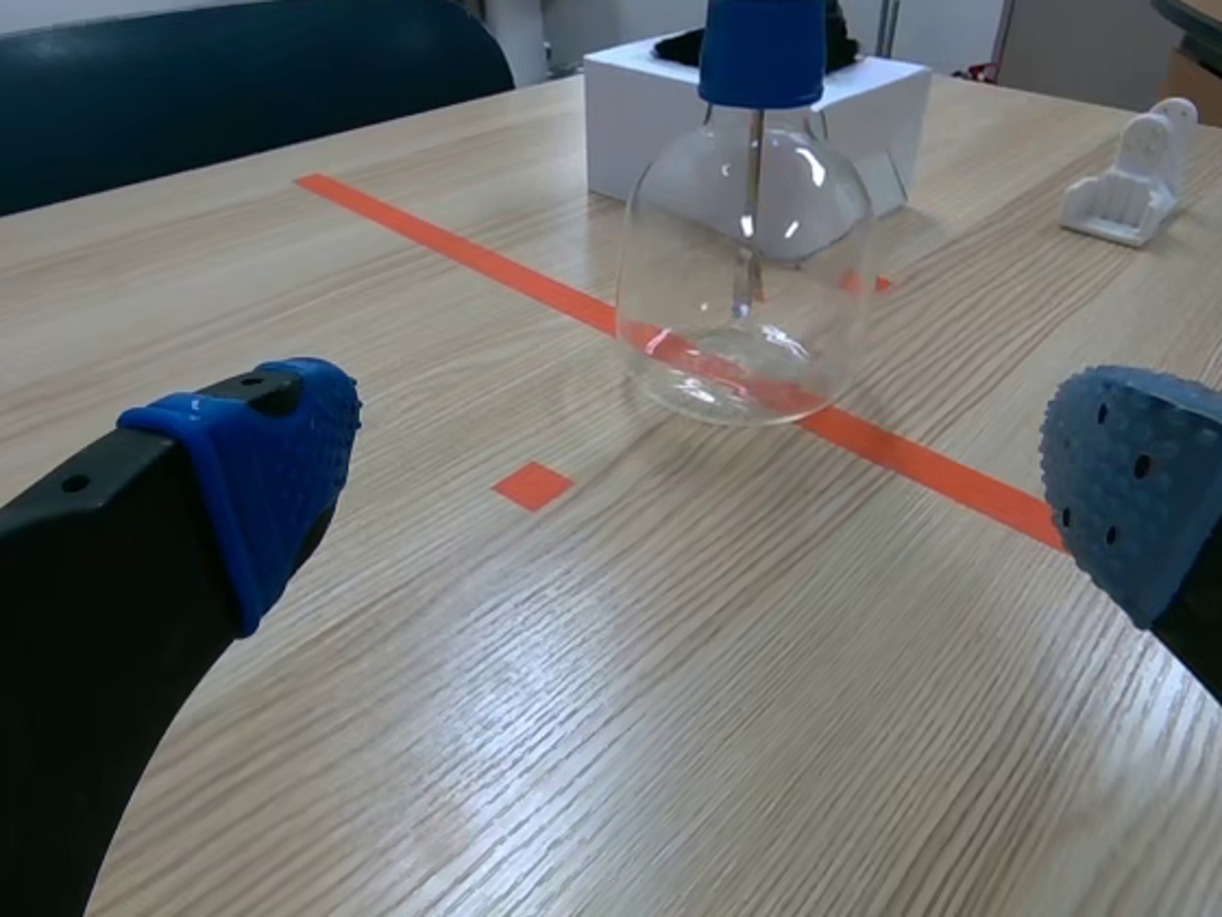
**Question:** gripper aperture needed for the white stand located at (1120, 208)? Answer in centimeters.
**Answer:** 4

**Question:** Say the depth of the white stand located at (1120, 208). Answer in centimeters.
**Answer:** 46

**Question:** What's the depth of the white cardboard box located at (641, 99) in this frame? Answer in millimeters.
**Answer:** 455

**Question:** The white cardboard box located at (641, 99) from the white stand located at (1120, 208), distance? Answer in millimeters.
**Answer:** 267

